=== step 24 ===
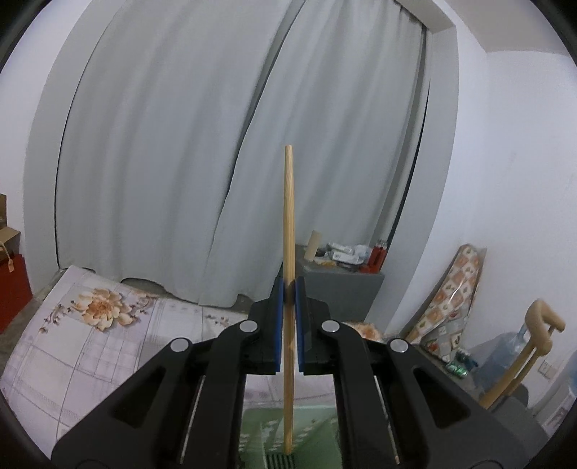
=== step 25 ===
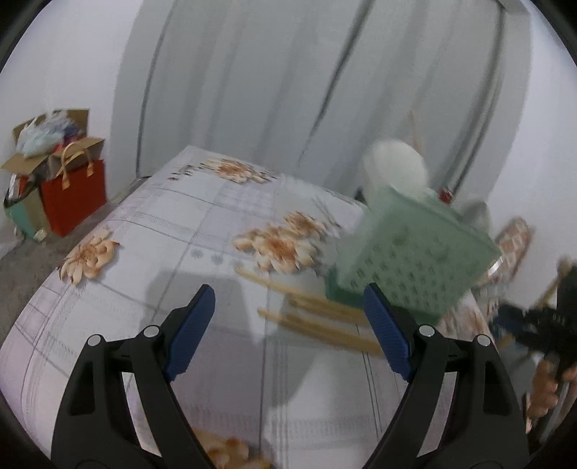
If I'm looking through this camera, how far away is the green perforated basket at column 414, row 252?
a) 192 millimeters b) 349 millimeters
a
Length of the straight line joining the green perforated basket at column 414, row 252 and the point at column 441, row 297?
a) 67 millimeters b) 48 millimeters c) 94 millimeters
c
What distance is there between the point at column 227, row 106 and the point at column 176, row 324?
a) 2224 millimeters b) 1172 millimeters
b
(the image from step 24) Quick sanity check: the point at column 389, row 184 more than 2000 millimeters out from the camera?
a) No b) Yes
a
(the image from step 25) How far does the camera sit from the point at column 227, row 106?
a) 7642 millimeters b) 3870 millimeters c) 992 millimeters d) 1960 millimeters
c
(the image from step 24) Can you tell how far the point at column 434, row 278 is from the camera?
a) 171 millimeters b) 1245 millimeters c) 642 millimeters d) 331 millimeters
b
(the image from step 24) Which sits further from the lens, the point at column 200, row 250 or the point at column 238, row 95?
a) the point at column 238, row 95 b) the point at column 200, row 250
b
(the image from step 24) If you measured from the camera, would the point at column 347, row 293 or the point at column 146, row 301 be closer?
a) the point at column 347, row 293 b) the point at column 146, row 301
b
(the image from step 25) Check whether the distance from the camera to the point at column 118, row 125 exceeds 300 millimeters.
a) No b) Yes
b
